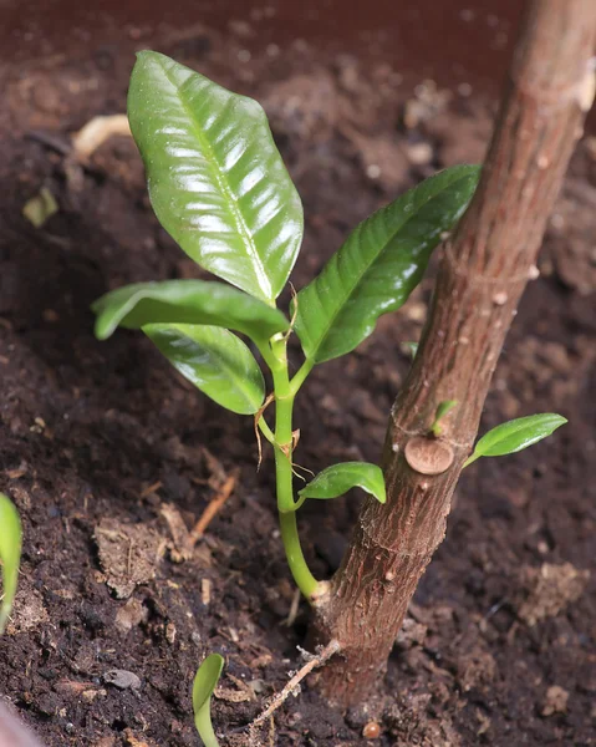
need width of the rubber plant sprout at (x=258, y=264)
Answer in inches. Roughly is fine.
I'd estimate 4 in.
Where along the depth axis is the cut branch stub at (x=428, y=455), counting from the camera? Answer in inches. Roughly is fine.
11 in.
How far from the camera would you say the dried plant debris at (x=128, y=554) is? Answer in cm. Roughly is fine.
34 cm or so.
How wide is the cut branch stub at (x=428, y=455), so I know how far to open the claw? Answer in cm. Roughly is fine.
It's about 1 cm across.
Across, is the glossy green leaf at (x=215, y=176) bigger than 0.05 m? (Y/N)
N
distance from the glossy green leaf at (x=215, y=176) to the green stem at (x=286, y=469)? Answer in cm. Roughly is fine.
My estimate is 7 cm.
